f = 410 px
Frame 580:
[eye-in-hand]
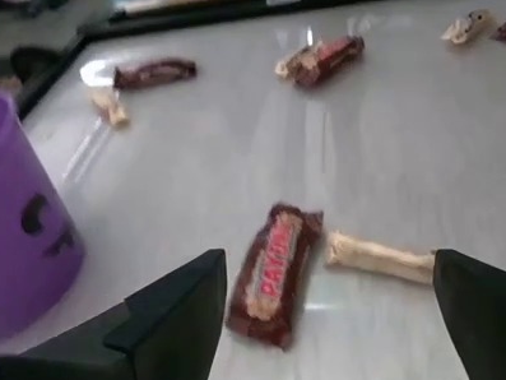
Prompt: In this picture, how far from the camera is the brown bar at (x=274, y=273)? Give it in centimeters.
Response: 24.0

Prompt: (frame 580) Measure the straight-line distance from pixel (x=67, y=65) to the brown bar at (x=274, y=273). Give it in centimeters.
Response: 49.8

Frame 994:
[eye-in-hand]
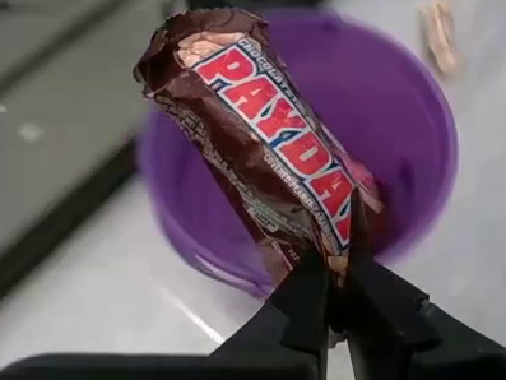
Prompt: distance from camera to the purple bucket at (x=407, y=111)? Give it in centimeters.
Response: 21.3

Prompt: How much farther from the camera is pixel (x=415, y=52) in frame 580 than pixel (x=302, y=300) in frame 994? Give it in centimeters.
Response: 35.9

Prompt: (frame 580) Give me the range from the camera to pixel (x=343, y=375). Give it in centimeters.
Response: 21.0

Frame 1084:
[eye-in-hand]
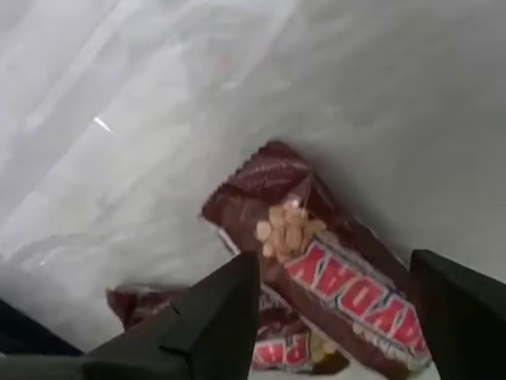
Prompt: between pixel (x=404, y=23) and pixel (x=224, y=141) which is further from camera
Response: pixel (x=224, y=141)

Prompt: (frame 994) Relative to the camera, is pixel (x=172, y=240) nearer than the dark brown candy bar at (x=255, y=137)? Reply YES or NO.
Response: NO

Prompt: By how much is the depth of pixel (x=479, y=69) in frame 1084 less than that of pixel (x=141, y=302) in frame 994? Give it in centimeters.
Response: 17.7

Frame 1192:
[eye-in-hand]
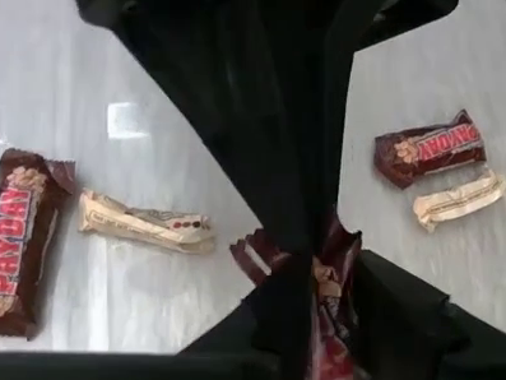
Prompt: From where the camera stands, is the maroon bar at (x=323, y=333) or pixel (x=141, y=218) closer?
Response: maroon bar at (x=323, y=333)

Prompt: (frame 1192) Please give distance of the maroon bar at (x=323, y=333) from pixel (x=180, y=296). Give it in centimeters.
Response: 15.9

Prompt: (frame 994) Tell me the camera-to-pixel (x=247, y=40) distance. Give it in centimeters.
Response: 10.5

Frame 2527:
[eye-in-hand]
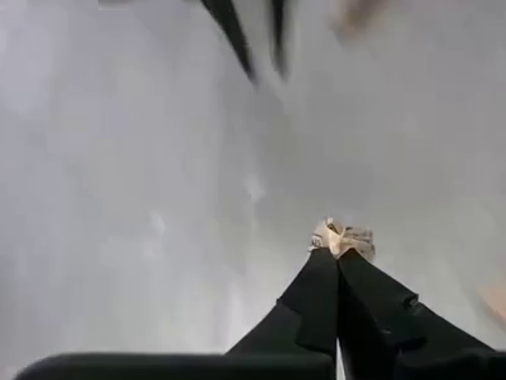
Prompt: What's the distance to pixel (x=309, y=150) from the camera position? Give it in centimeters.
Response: 33.5

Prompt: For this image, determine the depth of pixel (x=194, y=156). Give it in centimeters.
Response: 35.3

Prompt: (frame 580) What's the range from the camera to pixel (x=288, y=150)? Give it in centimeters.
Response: 35.9

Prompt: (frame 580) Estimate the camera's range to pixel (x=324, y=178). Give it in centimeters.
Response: 32.3

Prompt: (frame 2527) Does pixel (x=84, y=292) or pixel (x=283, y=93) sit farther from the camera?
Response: pixel (x=283, y=93)

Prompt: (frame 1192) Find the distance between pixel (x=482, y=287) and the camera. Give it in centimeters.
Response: 26.0

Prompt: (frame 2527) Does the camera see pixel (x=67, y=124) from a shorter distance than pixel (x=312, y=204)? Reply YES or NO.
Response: NO

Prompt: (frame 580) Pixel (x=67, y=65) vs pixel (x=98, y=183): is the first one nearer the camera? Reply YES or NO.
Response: NO

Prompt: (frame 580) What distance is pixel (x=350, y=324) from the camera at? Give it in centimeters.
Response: 23.0

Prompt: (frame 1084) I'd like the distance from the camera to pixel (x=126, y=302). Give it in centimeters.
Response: 15.5

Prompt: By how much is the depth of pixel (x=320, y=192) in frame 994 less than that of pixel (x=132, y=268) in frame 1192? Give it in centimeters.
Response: 14.2

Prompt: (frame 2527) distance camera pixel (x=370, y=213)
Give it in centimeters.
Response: 29.5

